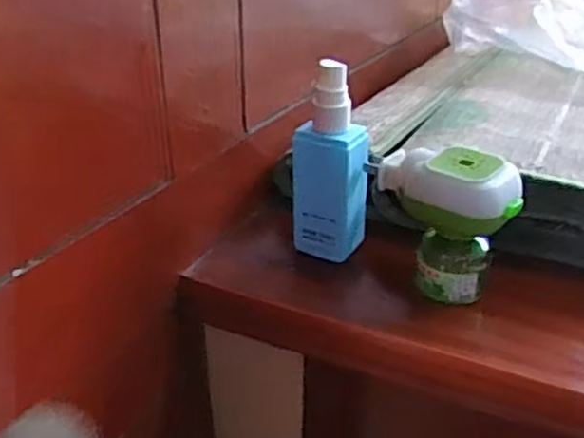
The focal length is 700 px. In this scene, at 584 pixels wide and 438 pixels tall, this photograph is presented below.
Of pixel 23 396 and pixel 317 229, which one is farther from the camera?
pixel 317 229

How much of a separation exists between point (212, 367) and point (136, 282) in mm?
115

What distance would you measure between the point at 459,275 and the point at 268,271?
124 millimetres

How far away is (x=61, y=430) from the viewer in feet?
1.082

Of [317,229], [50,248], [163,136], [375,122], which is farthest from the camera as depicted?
[375,122]

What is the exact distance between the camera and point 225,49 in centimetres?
43.7

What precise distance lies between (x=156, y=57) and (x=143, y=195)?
0.073 m

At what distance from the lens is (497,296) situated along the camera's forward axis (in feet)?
1.427

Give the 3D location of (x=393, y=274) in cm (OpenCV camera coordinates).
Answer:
(6.8, 3.7, 46.8)

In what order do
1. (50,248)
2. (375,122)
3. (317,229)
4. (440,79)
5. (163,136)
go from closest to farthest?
(50,248) → (163,136) → (317,229) → (375,122) → (440,79)

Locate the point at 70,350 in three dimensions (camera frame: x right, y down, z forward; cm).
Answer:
(-11.5, 6.8, 36.5)

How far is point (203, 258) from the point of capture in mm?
451

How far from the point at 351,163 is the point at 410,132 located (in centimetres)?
11.7

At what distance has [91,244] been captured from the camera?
0.364 meters

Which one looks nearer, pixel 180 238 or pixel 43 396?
pixel 43 396

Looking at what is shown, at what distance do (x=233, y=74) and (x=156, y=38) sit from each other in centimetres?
8.4

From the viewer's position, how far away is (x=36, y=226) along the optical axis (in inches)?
12.85

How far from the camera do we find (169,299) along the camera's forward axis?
437mm

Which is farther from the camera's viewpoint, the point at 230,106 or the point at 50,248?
the point at 230,106

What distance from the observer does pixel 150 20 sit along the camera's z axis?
368 millimetres

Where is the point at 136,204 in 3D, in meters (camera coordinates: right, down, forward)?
(-0.085, -0.007, 0.388)

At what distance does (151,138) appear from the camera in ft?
1.262

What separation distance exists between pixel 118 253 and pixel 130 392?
94mm
